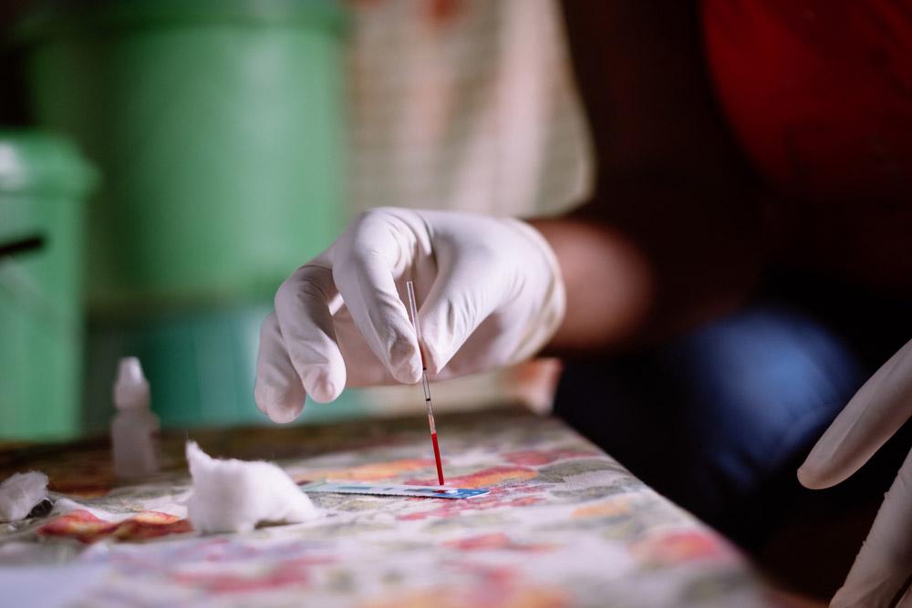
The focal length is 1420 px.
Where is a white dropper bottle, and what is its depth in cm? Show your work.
Location: (134, 423)
Edge pixels: (129, 356), (138, 476)
Apparent size = √((138 - 129)² + (476 - 356)²) = 120 px
Physical size ≈ 5.3 cm
Depth = focal length × physical size / apparent size = 1420 × 5.3 / 120 = 62.7 cm
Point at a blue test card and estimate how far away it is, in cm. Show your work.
Location: (392, 489)
Edge pixels: (301, 487), (487, 492)
Apparent size = √((487 - 301)² + (492 - 487)²) = 186 px
Physical size ≈ 7.1 cm
Depth = focal length × physical size / apparent size = 1420 × 7.1 / 186 = 54.2 cm
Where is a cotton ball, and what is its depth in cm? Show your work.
Location: (242, 494)
Edge pixels: (193, 485), (319, 511)
Apparent size = √((319 - 193)² + (511 - 485)²) = 129 px
Physical size ≈ 4.4 cm
Depth = focal length × physical size / apparent size = 1420 × 4.4 / 129 = 48.4 cm
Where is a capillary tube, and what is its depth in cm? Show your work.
Location: (425, 379)
Edge pixels: (409, 281), (441, 485)
Apparent size = √((441 - 409)² + (485 - 281)²) = 206 px
Physical size ≈ 8.4 cm
Depth = focal length × physical size / apparent size = 1420 × 8.4 / 206 = 57.9 cm
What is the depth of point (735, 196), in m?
0.81
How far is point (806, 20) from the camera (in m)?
0.72
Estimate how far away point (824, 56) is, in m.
0.72
